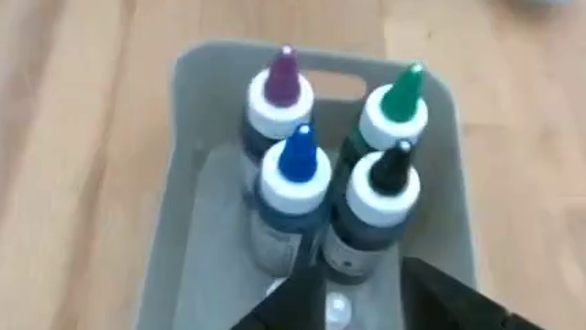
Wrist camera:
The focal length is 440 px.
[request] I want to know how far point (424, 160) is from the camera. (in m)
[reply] ~0.221 metres.
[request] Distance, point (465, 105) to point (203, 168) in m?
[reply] ~0.189 metres.
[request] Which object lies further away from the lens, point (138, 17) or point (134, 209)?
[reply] Point (138, 17).
